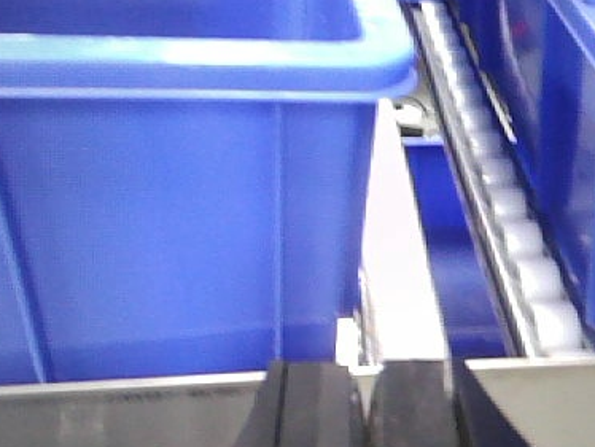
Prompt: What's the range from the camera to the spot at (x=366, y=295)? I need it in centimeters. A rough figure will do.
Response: Around 37 cm.

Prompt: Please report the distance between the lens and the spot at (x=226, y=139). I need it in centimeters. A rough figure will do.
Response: Around 29 cm.

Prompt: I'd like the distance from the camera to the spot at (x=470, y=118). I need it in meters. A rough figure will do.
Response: Around 0.60 m.

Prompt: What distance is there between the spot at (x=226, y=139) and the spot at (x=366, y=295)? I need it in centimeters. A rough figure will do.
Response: Around 12 cm.

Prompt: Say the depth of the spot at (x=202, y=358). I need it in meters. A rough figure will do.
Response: Around 0.36 m.

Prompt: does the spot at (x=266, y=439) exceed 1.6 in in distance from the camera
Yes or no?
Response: Yes.

